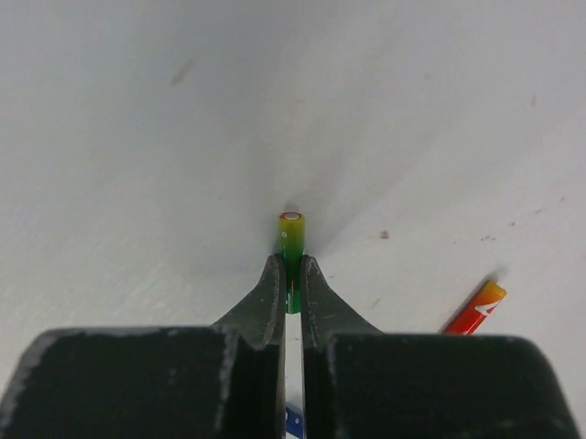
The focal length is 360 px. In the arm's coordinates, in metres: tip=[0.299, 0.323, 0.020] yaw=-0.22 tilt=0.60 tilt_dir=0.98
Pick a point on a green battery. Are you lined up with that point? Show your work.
Green battery: pixel (291, 221)
Where the gripper would land if it went straight down: (291, 257)
Offset right in the image ≈ -0.001 m
Offset up in the image ≈ 0.019 m
Image right, in the arm's axes = (cos(yaw), sin(yaw)) = (cos(-0.22), sin(-0.22)) = (0.976, -0.218)
Image up, in the arm's axes = (-sin(yaw), cos(yaw)) = (0.218, 0.976)
Move = offset right × image right + offset up × image up = -0.001 × (0.976, -0.218) + 0.019 × (0.218, 0.976) = (0.003, 0.019) m
Target = tip + move = (0.299, 0.323) + (0.003, 0.019) = (0.302, 0.342) m
Length of the move = √(0.003² + 0.019²) = 0.019 m
Lined up (within 0.02 m)? 0.019 < 0.02, so yes
